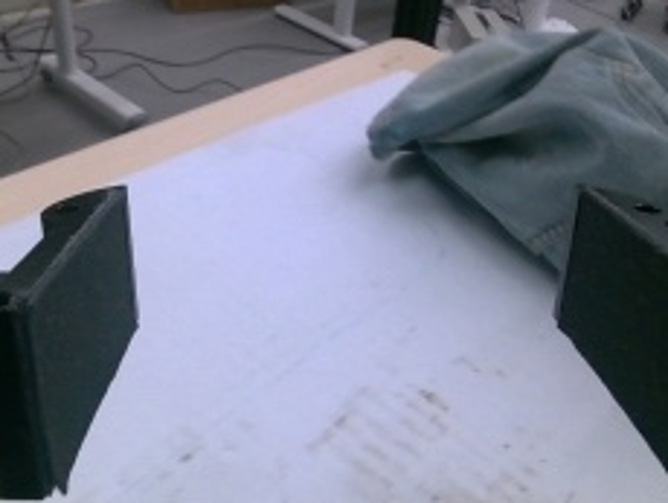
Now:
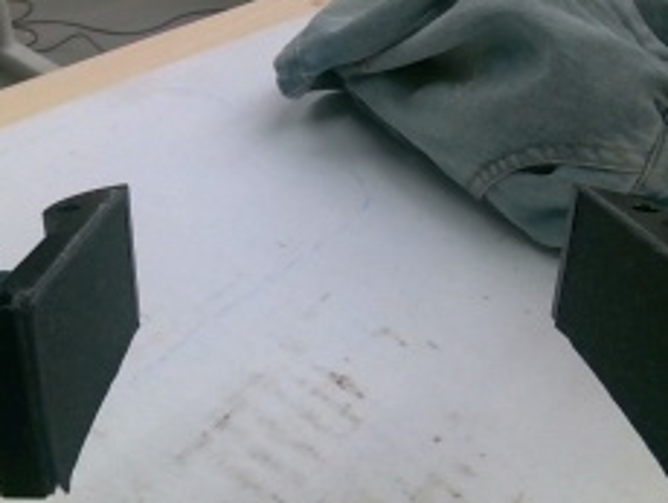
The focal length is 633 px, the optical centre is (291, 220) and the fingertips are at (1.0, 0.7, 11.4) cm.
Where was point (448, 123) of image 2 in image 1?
[514, 192]
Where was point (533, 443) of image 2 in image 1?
[582, 454]
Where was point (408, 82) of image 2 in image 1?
[477, 151]
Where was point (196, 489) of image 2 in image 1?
[324, 470]
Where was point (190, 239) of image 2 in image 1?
[300, 276]
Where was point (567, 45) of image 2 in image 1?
[618, 139]
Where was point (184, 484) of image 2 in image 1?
[315, 466]
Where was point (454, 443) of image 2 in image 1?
[520, 450]
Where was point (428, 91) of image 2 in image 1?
[496, 162]
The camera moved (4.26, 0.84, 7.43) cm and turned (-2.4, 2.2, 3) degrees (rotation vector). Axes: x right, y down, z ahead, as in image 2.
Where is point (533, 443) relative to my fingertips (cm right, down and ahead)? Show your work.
In image 1: (582, 454)
Lens distortion: small
With the camera's turn undone = (582, 454) rotated by (2.4, -2.2, -3) degrees = (560, 406)
Shift in y = 406 − 443 = -37 px
Pixels from centre = 406 − 220 = 186 px
Depth = (focal length × move down − pixels from centre × move ahead) ÷ shift = (633 × 0.84 − 186 × 7.43) ÷ (-37) = (531.72 − 1381.98) ÷ (-37) = -850.26 ÷ (-37) = 23.0 cm
Right of the camera = (x − centre x) × depth ÷ focal length = (533 − 291) × 23.0 ÷ 633 = 8.8 cm
Down from the camera = (y − centre y) × depth ÷ focal length = (443 − 220) × 23.0 ÷ 633 = 8.1 cm
From the fingertips = (right, down, depth) − fingertips = (8.8, 8.1, 23.0) − (1.0, 0.7, 11.4) = (7.8, 7.4, 11.6) cm
Between the fingers? no
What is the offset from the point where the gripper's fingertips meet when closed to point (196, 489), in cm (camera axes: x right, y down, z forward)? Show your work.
In image 1: (324, 470)
Lens distortion: small
With the camera's turn undone = (324, 470) rotated by (2.4, -2.2, -3) degrees = (311, 438)
Shift in x = 311 − 196 = 115 px
Pixels from centre = 311 − 291 = 20 px
Depth = (focal length × move right − pixels from centre × move ahead) ÷ shift = (633 × 4.26 − 20 × 7.43) ÷ 115 = (2696.58 − 148.6) ÷ 115 = 2547.98 ÷ 115 = 22.2 cm
Right of the camera = (x − centre x) × depth ÷ focal length = (196 − 291) × 22.2 ÷ 633 = -3.3 cm
Down from the camera = (y − centre y) × depth ÷ focal length = (489 − 220) × 22.2 ÷ 633 = 9.4 cm
From the fingertips = (right, down, depth) − fingertips = (-3.3, 9.4, 22.2) − (1.0, 0.7, 11.4) = (-4.3, 8.7, 10.8) cm
Between the fingers? no
